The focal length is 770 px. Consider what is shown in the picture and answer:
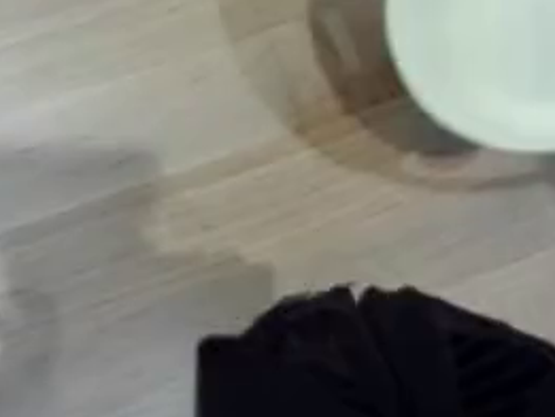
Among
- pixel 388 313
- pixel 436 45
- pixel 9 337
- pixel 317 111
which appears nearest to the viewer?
pixel 388 313

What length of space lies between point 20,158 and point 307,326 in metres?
0.17

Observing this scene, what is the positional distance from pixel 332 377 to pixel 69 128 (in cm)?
19.0

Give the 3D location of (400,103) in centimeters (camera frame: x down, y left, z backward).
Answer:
(-4.8, -5.5, -36.6)

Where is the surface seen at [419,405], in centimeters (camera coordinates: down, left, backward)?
(4.0, -2.8, -15.8)

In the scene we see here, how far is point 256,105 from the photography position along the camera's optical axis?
34.1cm

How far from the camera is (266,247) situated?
340 millimetres

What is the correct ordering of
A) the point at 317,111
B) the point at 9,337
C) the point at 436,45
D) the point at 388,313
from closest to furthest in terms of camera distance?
the point at 388,313 < the point at 9,337 < the point at 436,45 < the point at 317,111

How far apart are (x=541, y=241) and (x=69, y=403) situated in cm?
23.6

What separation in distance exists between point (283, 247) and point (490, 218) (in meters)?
0.10

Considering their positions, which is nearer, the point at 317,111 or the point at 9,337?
the point at 9,337

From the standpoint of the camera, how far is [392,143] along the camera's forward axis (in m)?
0.36

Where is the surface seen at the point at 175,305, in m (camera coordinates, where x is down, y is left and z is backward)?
(0.041, 0.044, -0.325)

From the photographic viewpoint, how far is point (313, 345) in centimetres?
17.1

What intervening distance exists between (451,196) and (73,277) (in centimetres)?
17.9

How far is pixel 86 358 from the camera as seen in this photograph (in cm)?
31.1

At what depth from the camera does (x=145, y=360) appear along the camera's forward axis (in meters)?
0.32

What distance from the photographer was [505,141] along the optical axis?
342 mm

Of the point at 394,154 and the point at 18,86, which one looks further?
the point at 394,154

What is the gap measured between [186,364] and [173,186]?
0.08m

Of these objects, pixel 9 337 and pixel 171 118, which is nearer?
pixel 9 337

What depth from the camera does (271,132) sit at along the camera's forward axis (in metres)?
0.34

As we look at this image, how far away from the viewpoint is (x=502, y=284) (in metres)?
0.38
